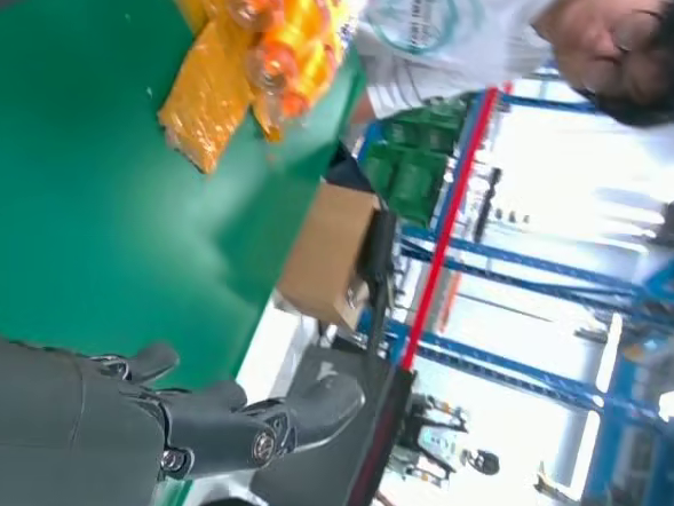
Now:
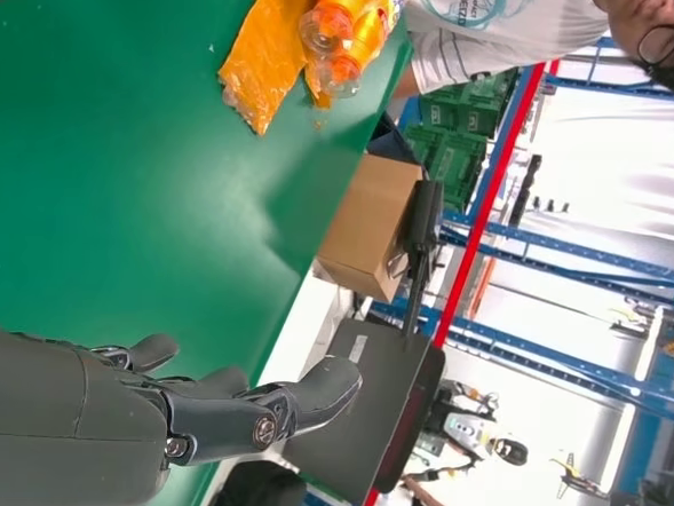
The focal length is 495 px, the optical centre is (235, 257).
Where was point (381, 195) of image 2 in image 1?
[339, 223]
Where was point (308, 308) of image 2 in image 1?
[269, 339]
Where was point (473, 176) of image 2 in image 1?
[435, 193]
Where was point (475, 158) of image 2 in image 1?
[436, 176]
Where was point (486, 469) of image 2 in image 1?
[460, 481]
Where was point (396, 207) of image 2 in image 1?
[353, 236]
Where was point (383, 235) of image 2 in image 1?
[342, 264]
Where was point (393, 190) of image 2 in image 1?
[350, 219]
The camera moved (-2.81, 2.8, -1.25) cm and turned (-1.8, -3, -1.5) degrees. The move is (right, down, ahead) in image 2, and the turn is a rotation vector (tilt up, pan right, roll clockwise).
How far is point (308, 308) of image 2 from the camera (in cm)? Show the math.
Same point in image 1: (269, 339)
Lens distortion: small
Corrected for the turn = (269, 339) rotated by (1.8, 3, 1.5) degrees = (293, 325)
Disparity in y = 325 - 308 = 17 px
Pixels from centre = 325 - 257 = 68 px
Depth = (focal length * move down - pixels from centre * move ahead) / disparity = (495 * 2.8 - 68 * (-1.25)) / 17 = (1386 - (-85)) / 17 = 1471 / 17 = 86.5 cm
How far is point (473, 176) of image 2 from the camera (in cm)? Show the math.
Same point in image 1: (435, 193)
Lens distortion: small
Corrected for the turn = (435, 193) rotated by (1.8, 3, 1.5) degrees = (469, 181)
Disparity in y = 181 - 176 = 5 px, too small to triangulate
Depth: about 251.5 cm
